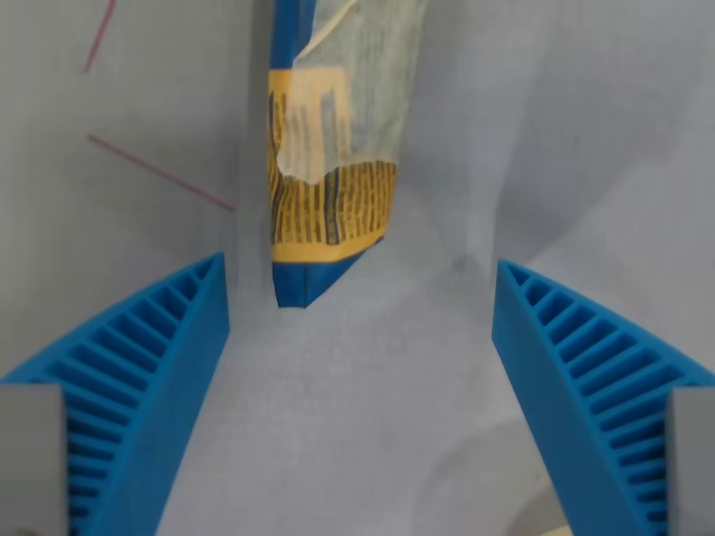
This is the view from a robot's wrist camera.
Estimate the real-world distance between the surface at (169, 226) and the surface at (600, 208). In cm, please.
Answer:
~12.9 cm
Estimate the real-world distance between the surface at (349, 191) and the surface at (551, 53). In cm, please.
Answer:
~7.7 cm
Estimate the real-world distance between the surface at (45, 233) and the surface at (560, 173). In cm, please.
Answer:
~15.3 cm
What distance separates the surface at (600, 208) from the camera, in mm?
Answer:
Looks like 204 mm.
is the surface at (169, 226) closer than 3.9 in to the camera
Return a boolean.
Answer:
False
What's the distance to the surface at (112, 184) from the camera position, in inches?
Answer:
7.7 in from the camera.
